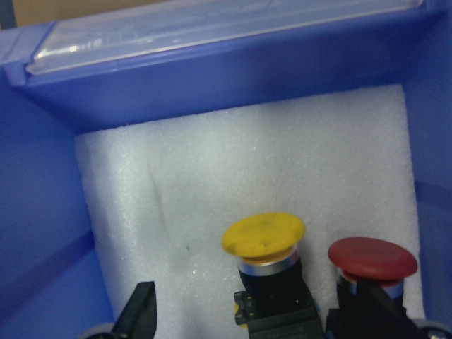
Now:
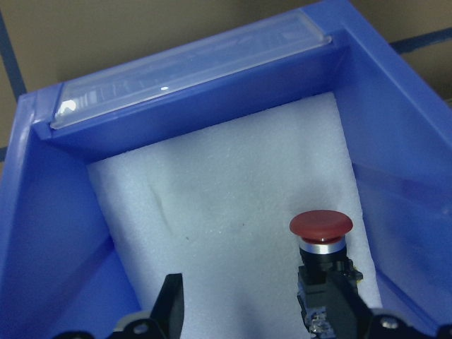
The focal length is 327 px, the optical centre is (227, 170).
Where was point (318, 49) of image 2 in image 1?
[404, 11]
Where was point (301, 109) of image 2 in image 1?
[357, 101]
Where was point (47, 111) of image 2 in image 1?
[26, 50]
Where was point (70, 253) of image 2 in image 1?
[24, 246]
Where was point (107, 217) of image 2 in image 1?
[90, 206]
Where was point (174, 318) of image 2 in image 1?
on the gripper
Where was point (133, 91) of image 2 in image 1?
[143, 38]
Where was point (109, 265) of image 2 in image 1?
[82, 269]
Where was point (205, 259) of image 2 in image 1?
[207, 279]
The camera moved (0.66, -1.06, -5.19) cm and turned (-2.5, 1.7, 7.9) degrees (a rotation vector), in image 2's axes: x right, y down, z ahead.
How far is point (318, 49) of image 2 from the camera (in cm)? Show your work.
Same point in image 1: (404, 11)
Lens distortion: small
Corrected for the turn = (404, 11) rotated by (2.5, -1.7, -7.9) degrees = (371, -27)
Parallax in y = -27 - 49 = -76 px
Pixels from centre = -27 - 170 = -197 px
Depth = (focal length * move down - pixels from centre * move ahead) / parallax = (327 * (-1.06) - (-197) * (-5.19)) / (-76) = (-346.62 - 1022.43) / (-76) = -1369.05 / (-76) = 18.0 cm
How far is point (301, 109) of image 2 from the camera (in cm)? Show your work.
Same point in image 1: (357, 101)
Lens distortion: small
Corrected for the turn = (357, 101) rotated by (2.5, -1.7, -7.9) degrees = (336, 70)
Parallax in y = 70 - 109 = -39 px
Pixels from centre = 70 - 170 = -100 px
Depth = (focal length * move down - pixels from centre * move ahead) / parallax = (327 * (-1.06) - (-100) * (-5.19)) / (-39) = (-346.62 - 519) / (-39) = -865.62 / (-39) = 22.2 cm
